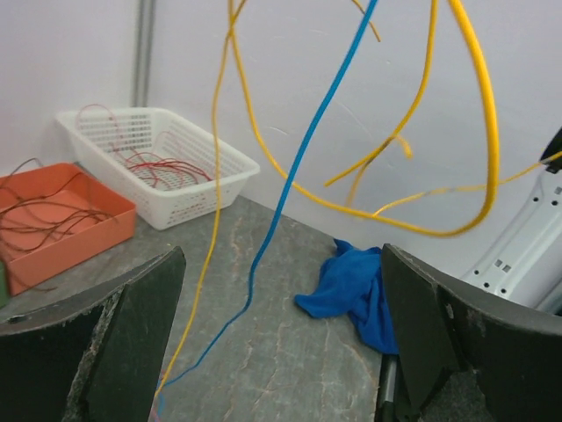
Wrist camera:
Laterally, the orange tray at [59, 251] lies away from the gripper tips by 30 centimeters to the left.
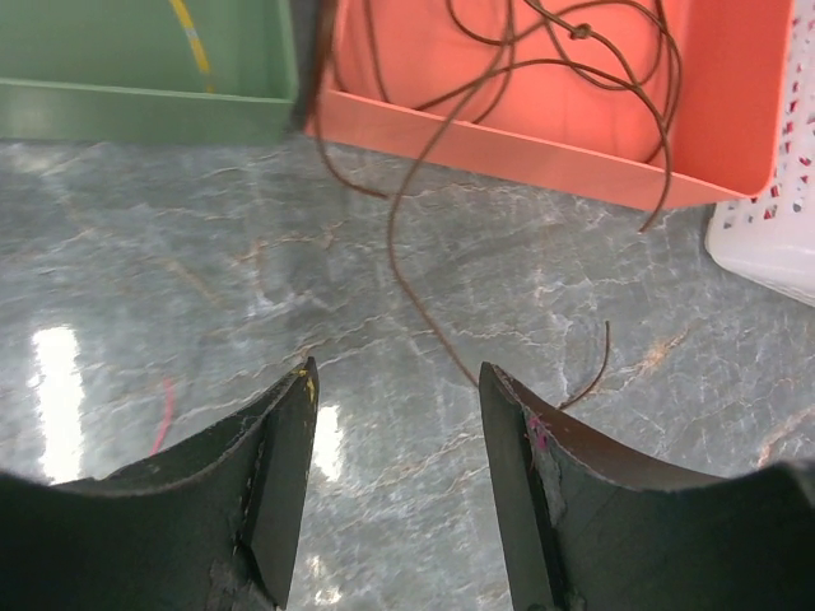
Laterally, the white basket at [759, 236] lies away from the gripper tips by 17 centimeters to the right.
